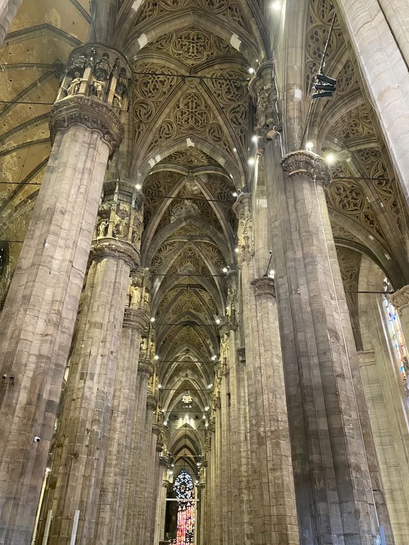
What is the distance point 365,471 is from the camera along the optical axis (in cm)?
727

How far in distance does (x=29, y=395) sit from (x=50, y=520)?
9.30ft

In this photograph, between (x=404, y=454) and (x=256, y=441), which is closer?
(x=256, y=441)

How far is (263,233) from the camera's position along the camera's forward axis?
15.2 m

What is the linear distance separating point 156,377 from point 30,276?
2155cm

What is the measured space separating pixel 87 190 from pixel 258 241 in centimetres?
730

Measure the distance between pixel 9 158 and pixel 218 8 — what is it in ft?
31.2

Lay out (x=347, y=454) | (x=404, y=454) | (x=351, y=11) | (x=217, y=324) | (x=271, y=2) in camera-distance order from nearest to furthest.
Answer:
(x=351, y=11), (x=347, y=454), (x=271, y=2), (x=404, y=454), (x=217, y=324)

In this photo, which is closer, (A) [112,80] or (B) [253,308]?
(A) [112,80]

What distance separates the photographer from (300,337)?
28.4ft

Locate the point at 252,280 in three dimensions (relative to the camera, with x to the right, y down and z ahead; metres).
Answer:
(1.56, 0.25, 14.85)

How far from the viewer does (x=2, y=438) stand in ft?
21.2

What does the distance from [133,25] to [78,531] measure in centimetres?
1424

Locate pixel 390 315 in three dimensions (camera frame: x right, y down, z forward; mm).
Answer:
(8008, 1847, 19516)

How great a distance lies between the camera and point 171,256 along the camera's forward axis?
82.6 ft

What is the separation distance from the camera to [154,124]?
59.1 ft

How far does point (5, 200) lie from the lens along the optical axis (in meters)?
18.1

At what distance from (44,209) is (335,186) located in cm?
1211

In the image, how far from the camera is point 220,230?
75.4 feet

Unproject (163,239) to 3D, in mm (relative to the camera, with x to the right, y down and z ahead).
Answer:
(-2049, -1678, 22844)

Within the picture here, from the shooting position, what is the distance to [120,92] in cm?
1172

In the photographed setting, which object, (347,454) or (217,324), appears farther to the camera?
(217,324)

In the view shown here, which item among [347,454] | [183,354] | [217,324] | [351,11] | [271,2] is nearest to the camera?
[351,11]
